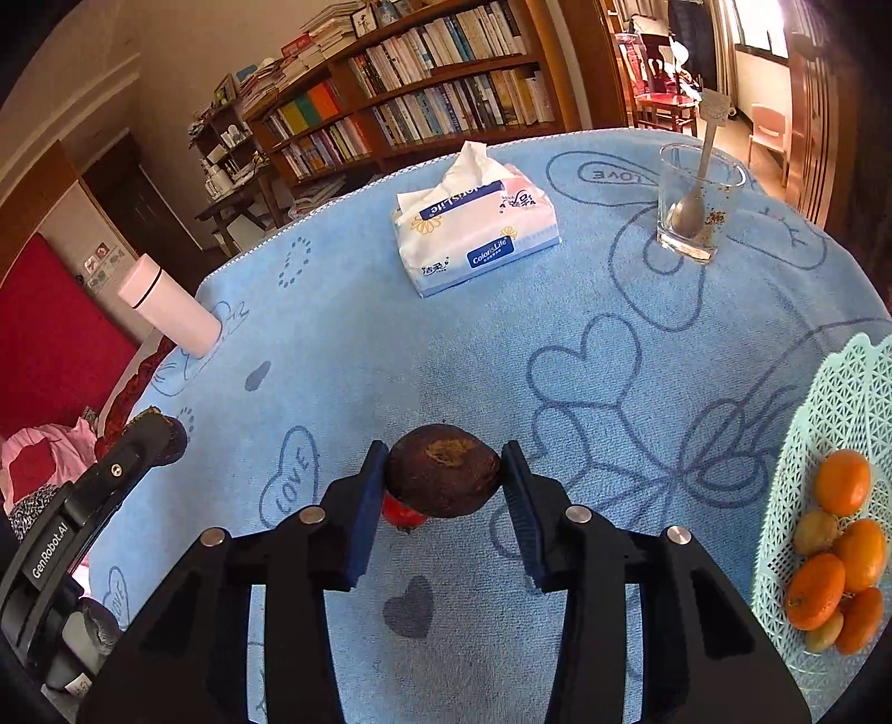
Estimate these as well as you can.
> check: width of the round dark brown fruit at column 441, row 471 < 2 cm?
No.
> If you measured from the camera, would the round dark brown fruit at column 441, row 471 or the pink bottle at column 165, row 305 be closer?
The round dark brown fruit.
